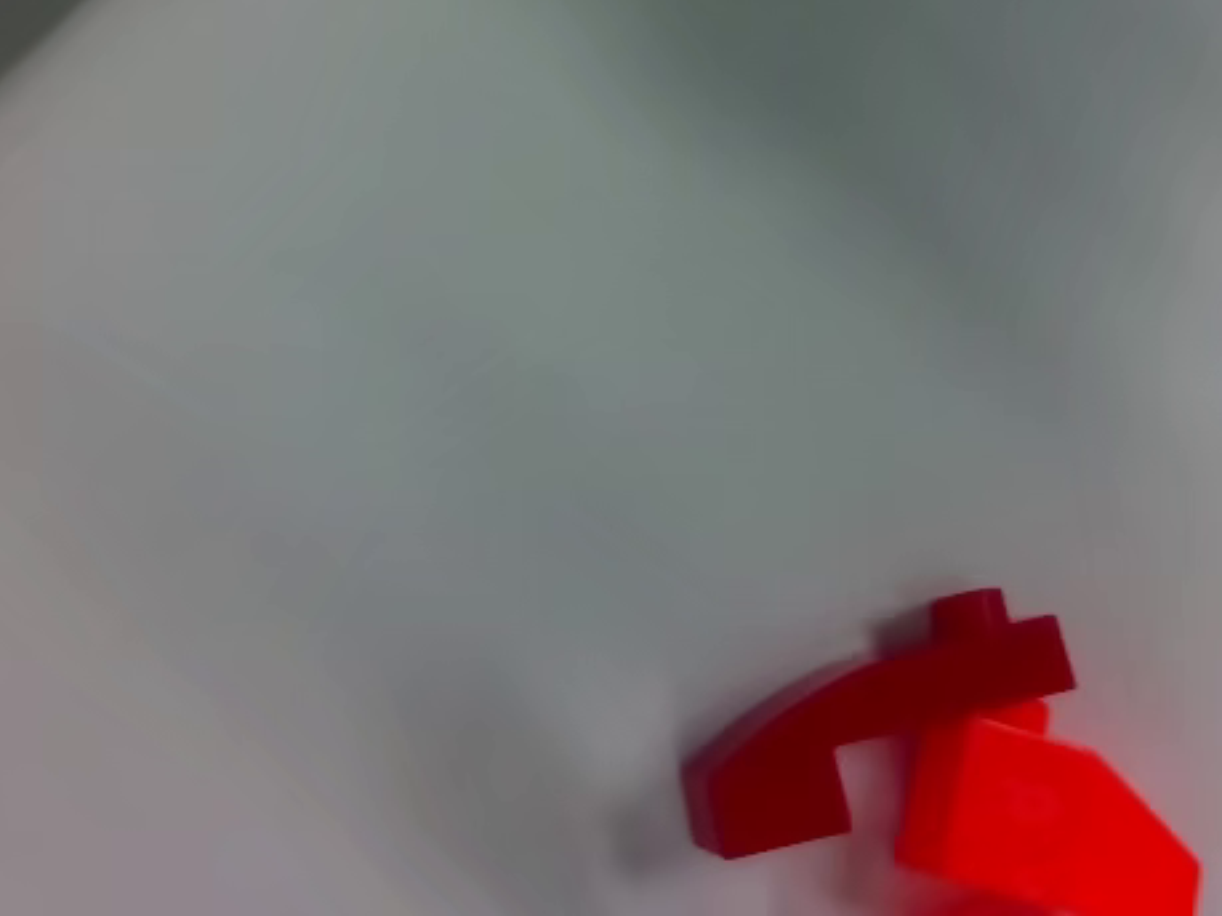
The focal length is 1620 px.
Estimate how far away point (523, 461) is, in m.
0.20
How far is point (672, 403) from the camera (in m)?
0.21
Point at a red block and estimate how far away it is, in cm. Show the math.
Position in the image: (762, 789)
Edge pixels: (693, 836), (1043, 618)
Size in pixels = √((1043 − 693)² + (836 − 618)²) = 412 px
Real size ≈ 4.9 cm
Distance = focal length × real size ÷ size in pixels = 1620 × 4.9 ÷ 412 = 19.3 cm
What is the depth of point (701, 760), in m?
0.20
